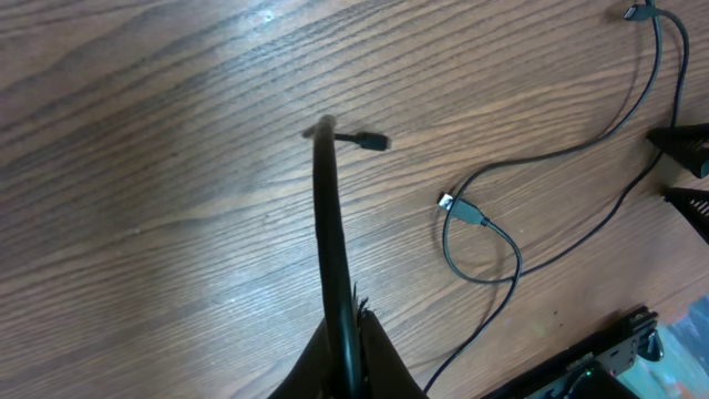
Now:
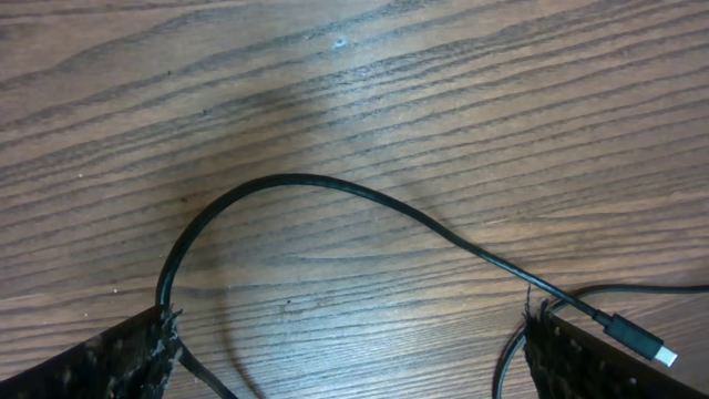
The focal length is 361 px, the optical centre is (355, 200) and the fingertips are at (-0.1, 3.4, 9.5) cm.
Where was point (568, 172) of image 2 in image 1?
[446, 90]
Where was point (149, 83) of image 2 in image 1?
[128, 70]
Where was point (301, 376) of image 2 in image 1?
[286, 266]
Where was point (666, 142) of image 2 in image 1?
[508, 59]
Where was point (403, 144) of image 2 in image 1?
[328, 88]
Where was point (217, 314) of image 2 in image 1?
[217, 234]
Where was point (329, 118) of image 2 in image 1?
[271, 76]
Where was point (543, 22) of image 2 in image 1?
out of view
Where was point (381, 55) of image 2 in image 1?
[301, 24]
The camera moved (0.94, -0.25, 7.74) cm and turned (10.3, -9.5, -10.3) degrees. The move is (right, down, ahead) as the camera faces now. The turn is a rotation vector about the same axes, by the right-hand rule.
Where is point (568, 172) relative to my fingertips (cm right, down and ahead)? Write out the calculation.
Match in image 1: (446, 90)
Lens distortion: small
Without the rotation = (446, 90) rotated by (-10.3, 9.5, 10.3) degrees = (522, 177)
Shift in x = 522 − 568 = -46 px
Pixels from centre = 522 − 355 = 167 px
Depth = (focal length × move right − pixels from centre × move ahead) ÷ shift = (361 × 0.94 − 167 × 7.74) ÷ (-46) = (339.34 − 1292.58) ÷ (-46) = -953.24 ÷ (-46) = 20.7 cm
Right of the camera = (x − centre x) × depth ÷ focal length = (568 − 355) × 20.7 ÷ 361 = 12.2 cm
Down from the camera = (y − centre y) × depth ÷ focal length = (172 − 200) × 20.7 ÷ 361 = -1.6 cm
Offset = (right, down, depth) − fingertips = (12.2, -1.6, 20.7) − (-0.1, 3.4, 9.5) = (12.3, -5.0, 11.2) cm
Would the fingertips close on that exact spot? no
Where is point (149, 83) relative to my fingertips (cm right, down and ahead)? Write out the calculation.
Match in image 1: (128, 70)
Lens distortion: small
Without the rotation = (128, 70) rotated by (-10.3, 9.5, 10.3) degrees = (230, 118)
Shift in x = 230 − 149 = 81 px
Pixels from centre = 230 − 355 = -125 px
Depth = (focal length × move right − pixels from centre × move ahead) ÷ shift = (361 × 0.94 − (-125) × 7.74) ÷ 81 = (339.34 − (-967.5)) ÷ 81 = 1306.84 ÷ 81 = 16.1 cm
Right of the camera ≈ -9.3 cm
Down from the camera ≈ -5.3 cm
Offset = (right, down, depth) − fingertips = (-9.3, -5.3, 16.1) − (-0.1, 3.4, 9.5) = (-9.2, -8.7, 6.6) cm
Would the fingertips close on that exact spot? no
